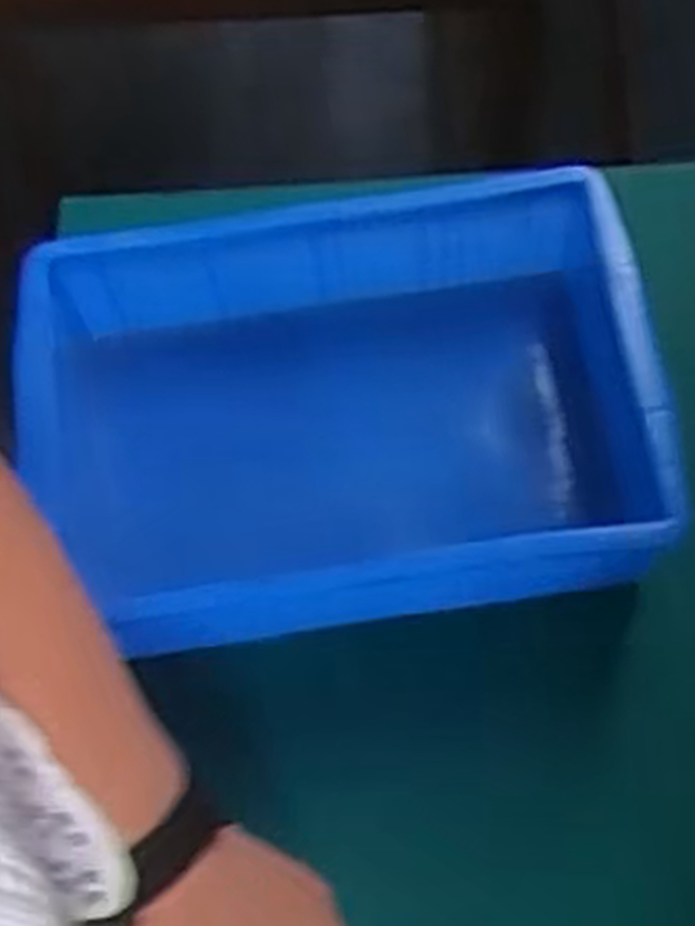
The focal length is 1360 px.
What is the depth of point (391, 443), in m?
0.605
